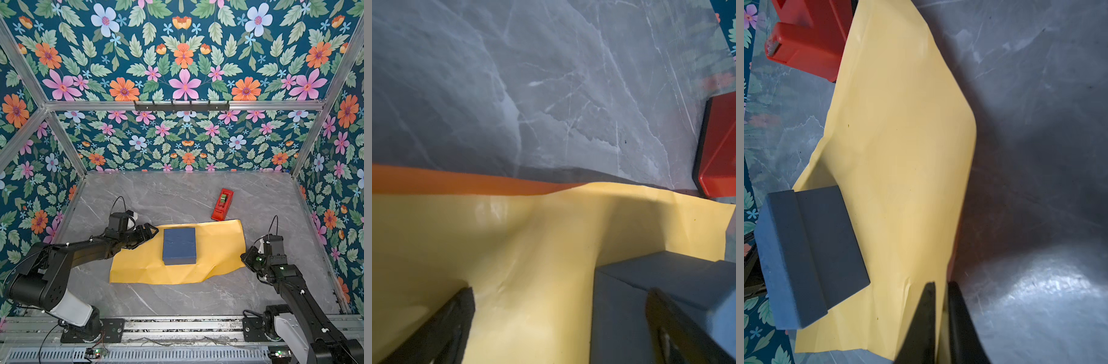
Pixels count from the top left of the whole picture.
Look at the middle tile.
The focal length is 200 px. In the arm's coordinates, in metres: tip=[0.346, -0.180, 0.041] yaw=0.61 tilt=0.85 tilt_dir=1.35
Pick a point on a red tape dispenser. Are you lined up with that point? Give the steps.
Red tape dispenser: at (729, 145)
Where the gripper would land if lowered straight down: (526, 282)
Gap right in the picture: about 0.297 m
Gap up in the picture: about 0.112 m
Picture right, in the arm's axes = (cos(yaw), sin(yaw)) = (cos(0.61), sin(0.61)) = (0.820, 0.573)
Picture up, in the arm's axes = (-sin(yaw), cos(yaw)) = (-0.573, 0.820)
Move = gap right * picture right + gap up * picture up = 0.297 * (0.820, 0.573) + 0.112 * (-0.573, 0.820) = (0.179, 0.262) m
New position = tip + move = (0.346, -0.180) + (0.179, 0.262) = (0.525, 0.082) m
Distance to move = sqrt(0.179^2 + 0.262^2) = 0.317 m
Lined up (within 0.02 m)? 0.317 >= 0.02, so no
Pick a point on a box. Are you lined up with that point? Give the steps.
Box: at (675, 277)
Where the gripper would land if lowered straight down: (526, 282)
Gap right in the picture: about 0.096 m
Gap up in the picture: about -0.008 m (measured in the arm's xy plane; from this camera angle, the point appears above the landing spot)
Picture right, in the arm's axes = (cos(yaw), sin(yaw)) = (cos(0.61), sin(0.61)) = (0.820, 0.573)
Picture up, in the arm's axes = (-sin(yaw), cos(yaw)) = (-0.573, 0.820)
Move = gap right * picture right + gap up * picture up = 0.096 * (0.820, 0.573) + (-0.008) * (-0.573, 0.820) = (0.083, 0.048) m
New position = tip + move = (0.346, -0.180) + (0.083, 0.048) = (0.429, -0.132) m
Distance to move = sqrt(0.083^2 + 0.048^2) = 0.096 m
Lined up (within 0.02 m)? 0.096 >= 0.02, so no
